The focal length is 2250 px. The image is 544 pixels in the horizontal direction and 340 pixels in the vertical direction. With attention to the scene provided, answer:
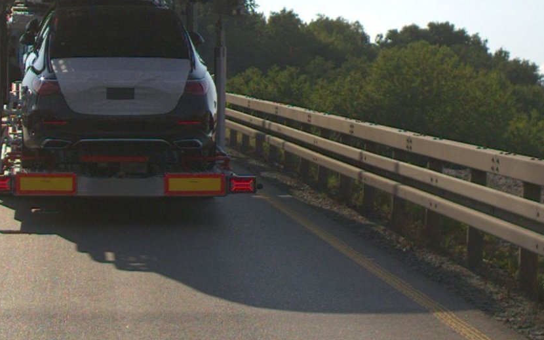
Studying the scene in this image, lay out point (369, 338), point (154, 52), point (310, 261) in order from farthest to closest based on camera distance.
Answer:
1. point (154, 52)
2. point (310, 261)
3. point (369, 338)

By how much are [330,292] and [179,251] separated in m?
3.31

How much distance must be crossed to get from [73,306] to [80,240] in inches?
209

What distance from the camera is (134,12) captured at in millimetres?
22551

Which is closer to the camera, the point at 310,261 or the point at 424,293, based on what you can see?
the point at 424,293

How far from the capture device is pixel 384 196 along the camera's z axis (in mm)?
23465

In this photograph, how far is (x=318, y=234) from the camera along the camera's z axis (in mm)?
20260

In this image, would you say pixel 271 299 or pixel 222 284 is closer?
pixel 271 299

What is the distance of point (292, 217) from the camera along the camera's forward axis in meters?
22.3

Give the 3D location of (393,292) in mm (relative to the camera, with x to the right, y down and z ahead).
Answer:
(816, 817, 15225)

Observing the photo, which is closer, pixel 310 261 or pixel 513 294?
pixel 513 294

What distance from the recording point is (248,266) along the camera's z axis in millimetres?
17052

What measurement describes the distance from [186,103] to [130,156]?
1.91 meters

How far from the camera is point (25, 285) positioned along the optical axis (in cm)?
1549

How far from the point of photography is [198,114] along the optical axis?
2020 cm

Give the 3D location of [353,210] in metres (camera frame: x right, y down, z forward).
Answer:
(0.85, 0.42, 23.61)

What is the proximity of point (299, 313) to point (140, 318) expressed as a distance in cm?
103

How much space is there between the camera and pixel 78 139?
2019 centimetres

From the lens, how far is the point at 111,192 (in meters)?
20.3

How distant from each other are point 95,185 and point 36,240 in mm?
1155

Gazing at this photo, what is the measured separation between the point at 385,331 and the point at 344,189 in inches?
555

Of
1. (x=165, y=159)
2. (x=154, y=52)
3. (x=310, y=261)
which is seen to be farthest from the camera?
(x=165, y=159)

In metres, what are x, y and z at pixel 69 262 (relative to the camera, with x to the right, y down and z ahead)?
(-1.55, 0.70, 17.18)
